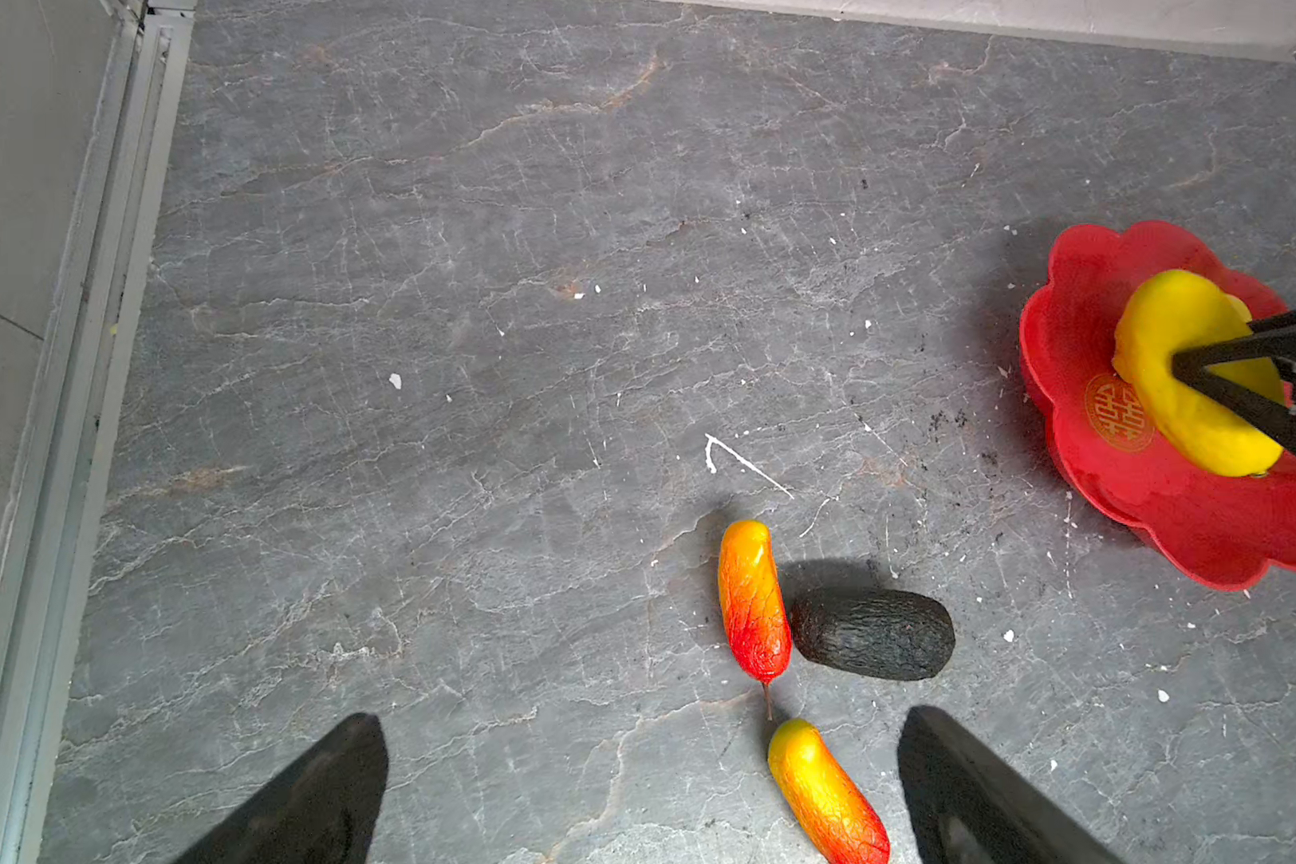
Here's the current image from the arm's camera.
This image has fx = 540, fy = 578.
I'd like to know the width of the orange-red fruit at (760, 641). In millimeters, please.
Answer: 34 mm.
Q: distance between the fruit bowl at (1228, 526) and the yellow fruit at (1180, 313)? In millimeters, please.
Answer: 153 mm.
